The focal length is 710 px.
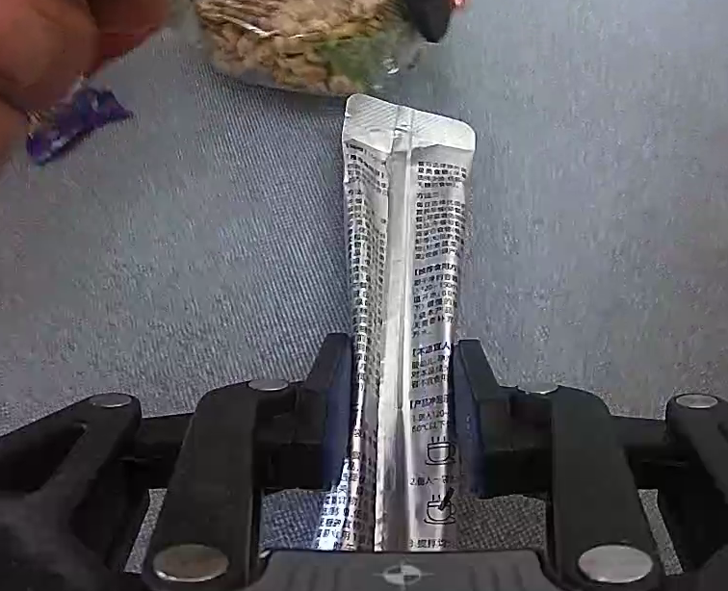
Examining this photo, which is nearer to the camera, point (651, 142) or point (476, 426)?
point (476, 426)

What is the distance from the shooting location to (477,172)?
217 mm

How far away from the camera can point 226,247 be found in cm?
20.2

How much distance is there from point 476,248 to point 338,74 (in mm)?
65

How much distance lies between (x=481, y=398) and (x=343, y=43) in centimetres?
13.3

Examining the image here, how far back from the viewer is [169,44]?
0.26m

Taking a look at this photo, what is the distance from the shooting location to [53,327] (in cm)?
18.6

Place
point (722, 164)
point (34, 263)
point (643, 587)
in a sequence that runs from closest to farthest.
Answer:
point (643, 587), point (34, 263), point (722, 164)

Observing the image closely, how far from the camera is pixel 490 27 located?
0.856 ft

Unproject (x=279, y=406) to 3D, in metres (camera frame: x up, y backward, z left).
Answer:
(-0.016, -0.099, 0.012)

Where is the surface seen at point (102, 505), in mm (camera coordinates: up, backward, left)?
(-25, -76, 29)

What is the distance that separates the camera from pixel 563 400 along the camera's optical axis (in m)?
0.10

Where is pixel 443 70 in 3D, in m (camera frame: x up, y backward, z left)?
(0.079, -0.245, -0.028)

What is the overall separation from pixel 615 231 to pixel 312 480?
0.467 ft

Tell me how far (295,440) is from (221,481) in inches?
0.76

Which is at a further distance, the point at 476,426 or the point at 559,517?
the point at 476,426

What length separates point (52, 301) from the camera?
191mm

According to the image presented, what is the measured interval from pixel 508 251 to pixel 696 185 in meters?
0.07

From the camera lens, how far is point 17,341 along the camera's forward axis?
18.4 cm

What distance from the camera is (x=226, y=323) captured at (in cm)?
18.7

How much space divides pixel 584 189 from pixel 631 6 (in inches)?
4.48

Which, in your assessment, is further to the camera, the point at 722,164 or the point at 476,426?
the point at 722,164

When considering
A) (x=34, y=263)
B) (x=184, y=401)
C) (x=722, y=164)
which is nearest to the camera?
(x=184, y=401)
